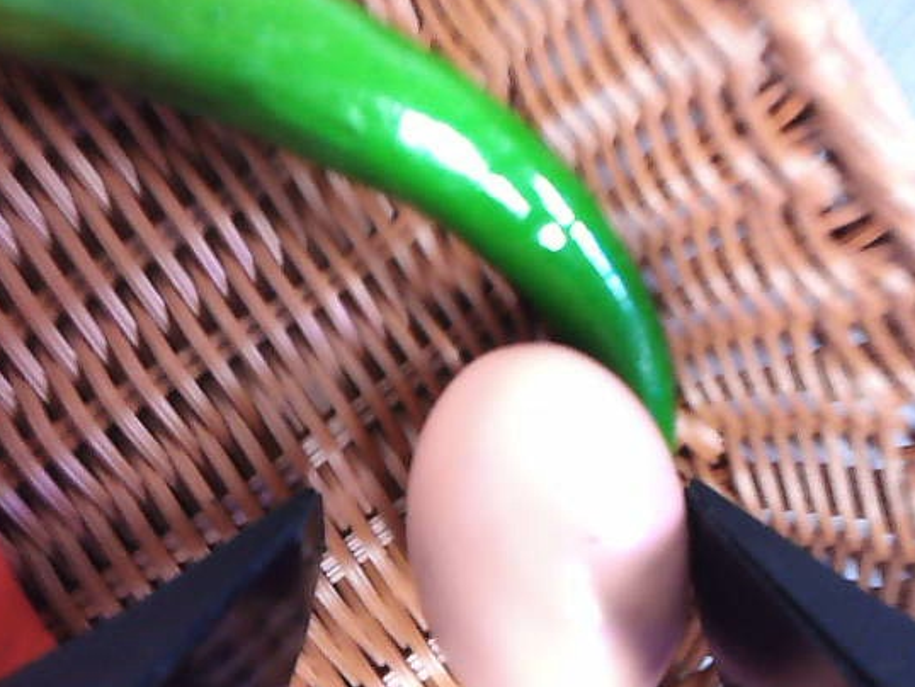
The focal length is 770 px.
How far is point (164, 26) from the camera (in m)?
0.102
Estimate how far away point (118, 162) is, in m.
0.129
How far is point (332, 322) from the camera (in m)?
0.138
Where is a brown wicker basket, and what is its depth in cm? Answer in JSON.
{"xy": [204, 339], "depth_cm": 13.2}
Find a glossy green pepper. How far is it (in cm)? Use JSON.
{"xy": [376, 97], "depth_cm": 10.9}
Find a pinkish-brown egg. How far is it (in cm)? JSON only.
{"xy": [545, 541], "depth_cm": 10.2}
